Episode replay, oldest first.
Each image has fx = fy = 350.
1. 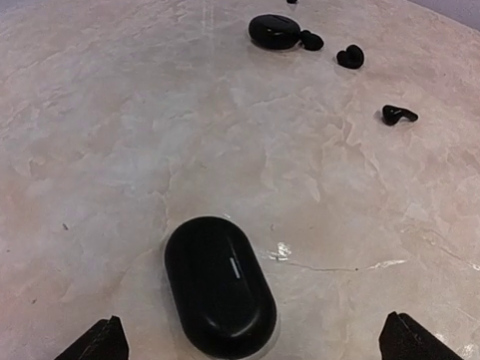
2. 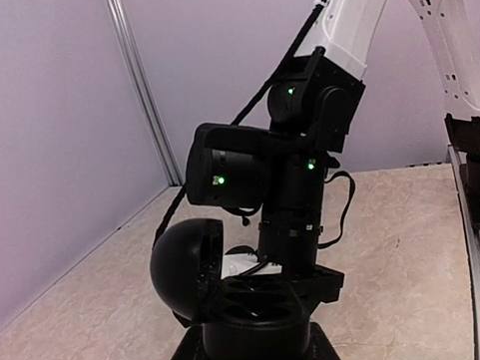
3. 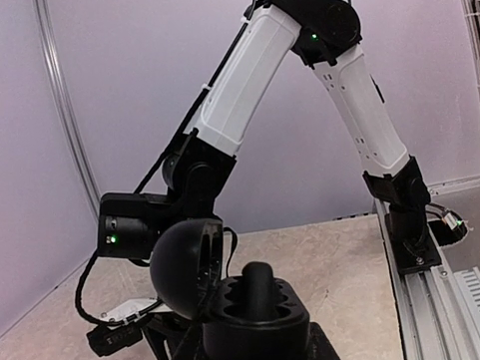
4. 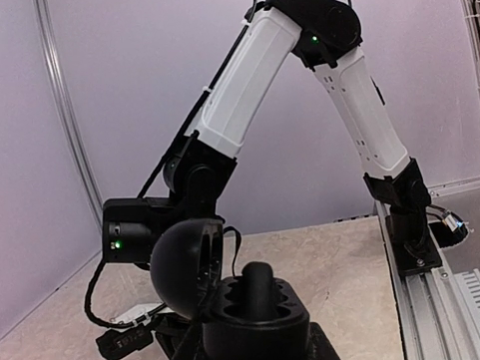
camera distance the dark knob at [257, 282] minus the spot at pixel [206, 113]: -0.295 metres
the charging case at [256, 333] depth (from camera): 0.065 metres
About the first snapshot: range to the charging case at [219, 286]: 0.138 metres
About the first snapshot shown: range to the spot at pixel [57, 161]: 0.207 metres
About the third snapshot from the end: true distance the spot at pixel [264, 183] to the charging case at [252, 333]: 0.230 metres
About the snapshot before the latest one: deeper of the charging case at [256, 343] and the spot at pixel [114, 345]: The spot at pixel [114, 345]
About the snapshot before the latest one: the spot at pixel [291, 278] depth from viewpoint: 0.563 metres
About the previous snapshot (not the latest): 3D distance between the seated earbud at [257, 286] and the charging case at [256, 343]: 0.015 metres
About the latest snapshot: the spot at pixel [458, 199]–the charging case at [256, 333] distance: 0.708 metres
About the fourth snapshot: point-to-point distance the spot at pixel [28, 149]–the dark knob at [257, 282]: 0.865 metres
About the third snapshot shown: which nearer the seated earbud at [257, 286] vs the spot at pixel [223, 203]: The seated earbud at [257, 286]
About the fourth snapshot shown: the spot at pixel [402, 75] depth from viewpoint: 0.661 metres
